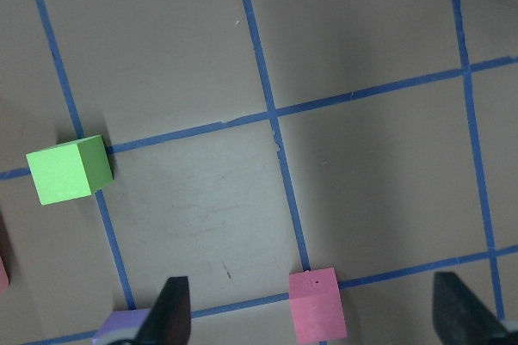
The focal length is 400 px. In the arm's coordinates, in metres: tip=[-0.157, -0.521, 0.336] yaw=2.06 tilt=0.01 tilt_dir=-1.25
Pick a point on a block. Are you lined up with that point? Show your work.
Block: at (70, 170)
Where the gripper would land: (291, 156)
Gap right in the image ≈ -0.247 m
Gap up in the image ≈ -0.003 m
Image right, in the arm's axes = (cos(yaw), sin(yaw)) = (cos(2.06), sin(2.06)) = (-0.470, 0.883)
Image up, in the arm's axes = (-sin(yaw), cos(yaw)) = (-0.883, -0.470)
Move = gap right × image right + gap up × image up = -0.247 × (-0.470, 0.883) + (-0.003) × (-0.883, -0.470) = (0.119, -0.217) m
New position = tip + move = (-0.157, -0.521) + (0.119, -0.217) = (-0.038, -0.738) m
Length of the move = √(0.119² + (-0.217)²) = 0.247 m
Lined up (within 0.02 m)? 0.247 ≥ 0.02, so no
